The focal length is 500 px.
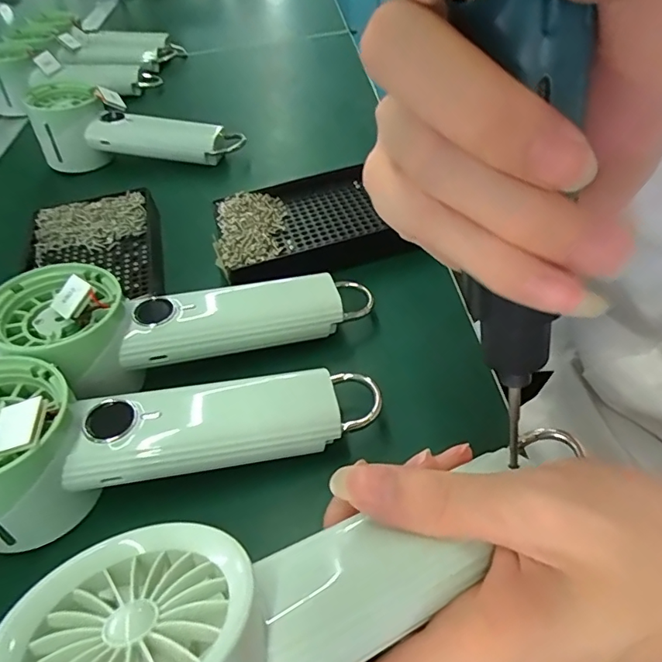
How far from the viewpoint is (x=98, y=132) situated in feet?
1.460

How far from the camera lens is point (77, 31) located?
59.6 cm

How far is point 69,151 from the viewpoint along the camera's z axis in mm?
454

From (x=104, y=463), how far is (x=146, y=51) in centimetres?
65.2

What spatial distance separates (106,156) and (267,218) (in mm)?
218

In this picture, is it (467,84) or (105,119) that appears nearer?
(467,84)

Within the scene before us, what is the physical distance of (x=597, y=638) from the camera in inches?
5.25

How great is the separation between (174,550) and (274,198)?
27.9 cm

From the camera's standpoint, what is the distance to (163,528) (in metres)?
0.155

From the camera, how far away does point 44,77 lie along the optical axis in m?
0.565

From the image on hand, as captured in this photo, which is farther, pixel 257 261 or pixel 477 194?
pixel 257 261

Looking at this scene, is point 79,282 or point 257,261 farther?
point 257,261

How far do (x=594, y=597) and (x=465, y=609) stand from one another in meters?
0.035

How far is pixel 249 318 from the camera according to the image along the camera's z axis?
27.1 cm

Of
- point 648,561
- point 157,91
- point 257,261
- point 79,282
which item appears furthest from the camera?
point 157,91

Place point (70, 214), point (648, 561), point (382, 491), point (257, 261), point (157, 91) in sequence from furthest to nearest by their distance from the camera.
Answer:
point (157, 91) → point (70, 214) → point (257, 261) → point (382, 491) → point (648, 561)

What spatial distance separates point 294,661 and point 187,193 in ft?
1.250

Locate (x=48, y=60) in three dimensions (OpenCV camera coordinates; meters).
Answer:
(-0.310, -0.297, 0.546)

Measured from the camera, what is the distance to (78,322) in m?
0.249

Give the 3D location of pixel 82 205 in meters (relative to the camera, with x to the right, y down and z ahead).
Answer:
(-0.190, -0.096, 0.380)

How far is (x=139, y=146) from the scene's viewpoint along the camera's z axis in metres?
0.457

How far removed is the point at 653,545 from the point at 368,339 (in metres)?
0.185

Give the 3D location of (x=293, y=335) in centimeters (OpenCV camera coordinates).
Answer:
(-2.1, 0.2, 27.9)
